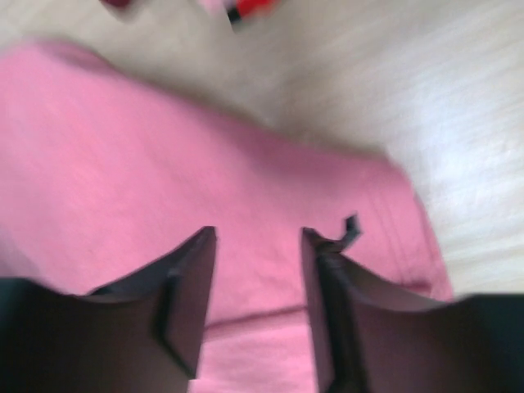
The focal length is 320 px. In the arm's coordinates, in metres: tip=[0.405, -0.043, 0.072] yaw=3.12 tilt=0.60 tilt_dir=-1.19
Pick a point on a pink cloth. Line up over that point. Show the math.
Pink cloth: at (117, 167)
Where the gripper would land: (282, 195)
Offset right in the picture ≈ -0.121 m
Offset up in the picture ≈ 0.010 m
Picture right, in the arm's axes = (cos(yaw), sin(yaw)) = (cos(3.12), sin(3.12)) = (-1.000, 0.022)
Picture up, in the arm's axes = (-sin(yaw), cos(yaw)) = (-0.022, -1.000)
Move = offset right · picture right + offset up · picture up = -0.121 · (-1.000, 0.022) + 0.010 · (-0.022, -1.000) = (0.121, -0.013) m
Goal = tip + move = (0.405, -0.043) + (0.121, -0.013) = (0.526, -0.056) m
Distance to move = √(0.121² + (-0.013)²) = 0.122 m
Already lined up (within 0.02 m)? 0.122 ≥ 0.02, so no
